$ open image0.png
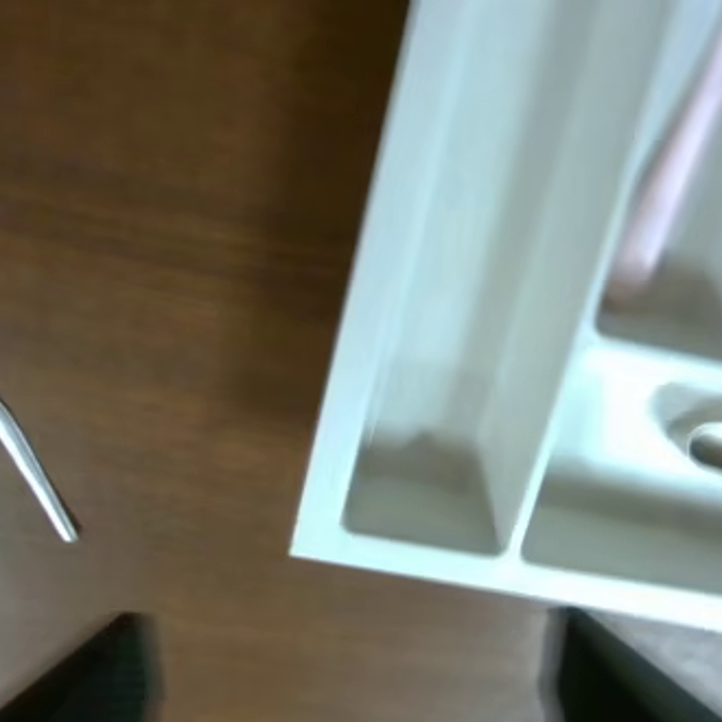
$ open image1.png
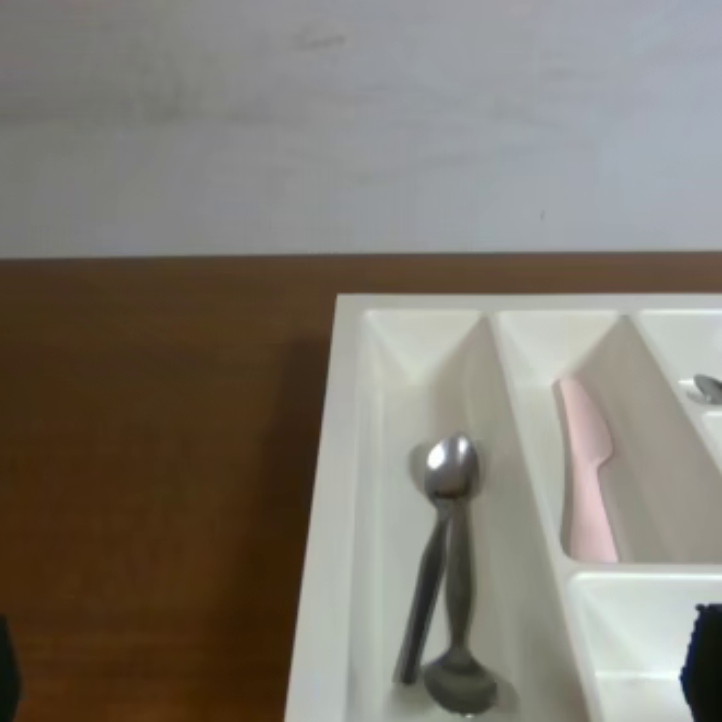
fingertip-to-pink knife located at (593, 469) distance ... 29.3 cm
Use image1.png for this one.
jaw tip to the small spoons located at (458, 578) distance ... 22.7 cm
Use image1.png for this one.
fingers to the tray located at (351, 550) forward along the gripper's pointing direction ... 14.3 cm
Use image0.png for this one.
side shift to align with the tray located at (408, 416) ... 2.4 cm right
